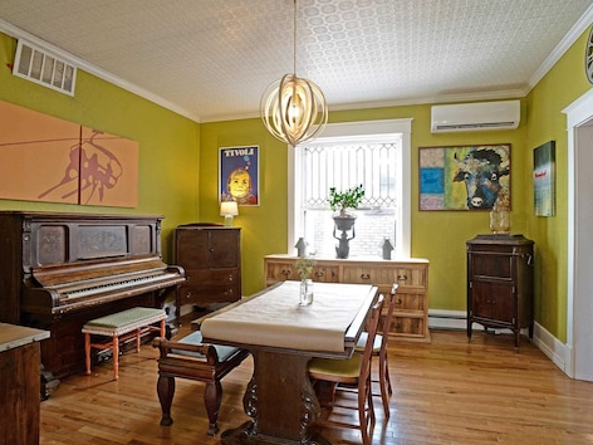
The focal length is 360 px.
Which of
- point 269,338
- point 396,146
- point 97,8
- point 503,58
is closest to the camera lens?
point 269,338

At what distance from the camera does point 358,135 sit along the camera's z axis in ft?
15.2

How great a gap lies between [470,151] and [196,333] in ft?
12.0

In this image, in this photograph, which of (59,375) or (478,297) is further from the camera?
(478,297)

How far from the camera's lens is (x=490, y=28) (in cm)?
282

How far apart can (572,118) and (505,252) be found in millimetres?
1325

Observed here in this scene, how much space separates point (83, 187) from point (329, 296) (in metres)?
2.65

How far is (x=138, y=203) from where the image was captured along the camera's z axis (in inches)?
168

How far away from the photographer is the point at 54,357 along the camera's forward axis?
2.92 meters

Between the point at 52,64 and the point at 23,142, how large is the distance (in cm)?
78

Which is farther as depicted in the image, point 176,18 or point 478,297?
point 478,297

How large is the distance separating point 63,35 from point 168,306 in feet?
9.99

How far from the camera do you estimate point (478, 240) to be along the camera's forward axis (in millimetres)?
3727

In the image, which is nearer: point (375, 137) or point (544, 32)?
point (544, 32)

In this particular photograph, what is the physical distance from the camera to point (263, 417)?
2.02 m

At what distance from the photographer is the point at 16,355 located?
4.52 ft

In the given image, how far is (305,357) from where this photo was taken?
1.93m

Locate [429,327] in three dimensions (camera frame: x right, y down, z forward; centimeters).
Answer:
(163, 129, 431)

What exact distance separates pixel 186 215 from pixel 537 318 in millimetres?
4516

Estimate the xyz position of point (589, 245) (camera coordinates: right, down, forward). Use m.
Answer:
(2.40, 0.19, 2.84)

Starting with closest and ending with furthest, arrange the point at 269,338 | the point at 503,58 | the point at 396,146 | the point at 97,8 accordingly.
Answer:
the point at 269,338
the point at 97,8
the point at 503,58
the point at 396,146

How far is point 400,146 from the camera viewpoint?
4538 millimetres

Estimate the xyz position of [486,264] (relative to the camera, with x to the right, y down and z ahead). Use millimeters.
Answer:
(1998, 443, 3675)
